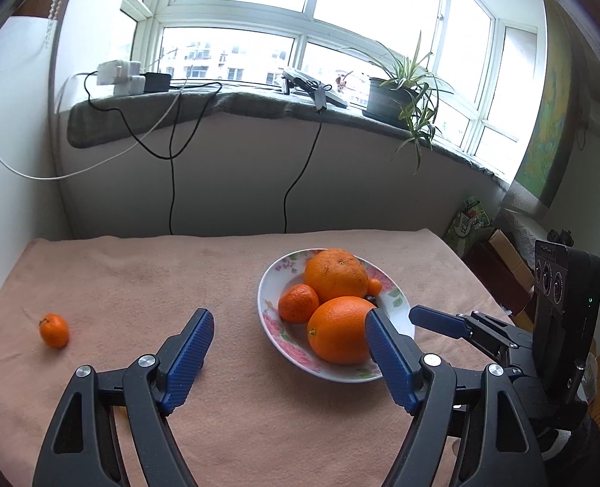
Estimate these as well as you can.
Tell me the distance from the viewpoint to the peach cloth near (136, 284). -> Maybe 23.4 cm.
How far does the peach cloth near (136, 284) sit from the floral plate near (272, 277)? -> About 16.4 cm apart.
Find the distance between the floral plate near (272, 277) and the camera. -> Its depth is about 26.1 cm.
What distance separates the spot at (272, 277) from the camera? -> Somewhere near 26.1 cm.
what is distance of the spot at (443, 98) to the camera -> Close to 126.7 cm.
Can you see whether the spot at (175, 241) or the spot at (315, 384) is farther from the camera? -> The spot at (175, 241) is deeper.
